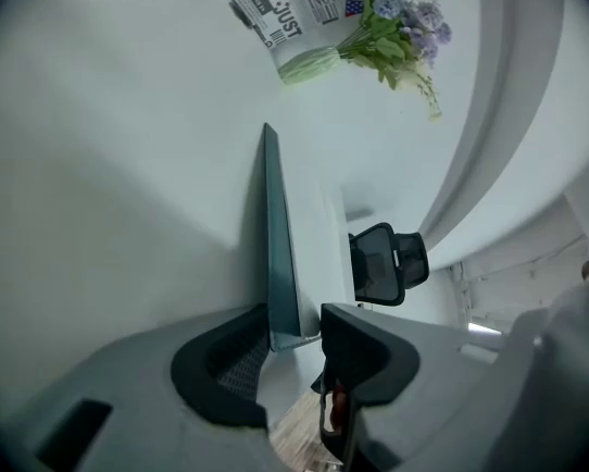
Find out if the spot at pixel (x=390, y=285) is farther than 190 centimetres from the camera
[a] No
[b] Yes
[a] No
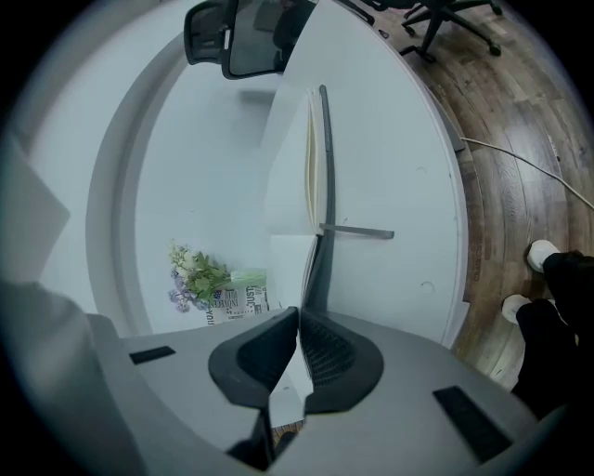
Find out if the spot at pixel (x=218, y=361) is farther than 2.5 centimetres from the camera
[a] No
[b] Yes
[b] Yes
